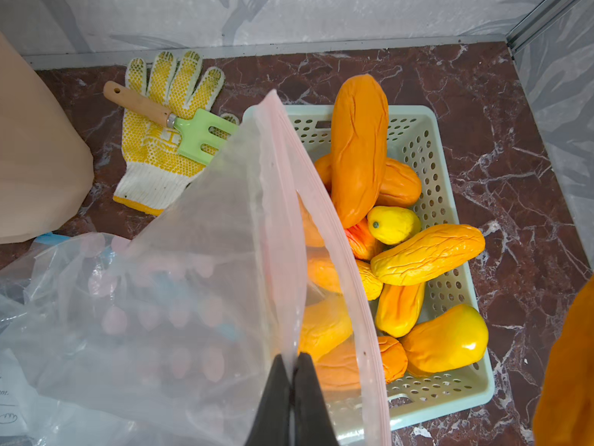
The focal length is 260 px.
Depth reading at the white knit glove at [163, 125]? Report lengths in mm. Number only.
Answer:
335
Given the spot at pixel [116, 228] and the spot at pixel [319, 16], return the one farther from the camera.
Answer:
spot at pixel [319, 16]
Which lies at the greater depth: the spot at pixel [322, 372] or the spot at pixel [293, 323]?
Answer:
spot at pixel [322, 372]
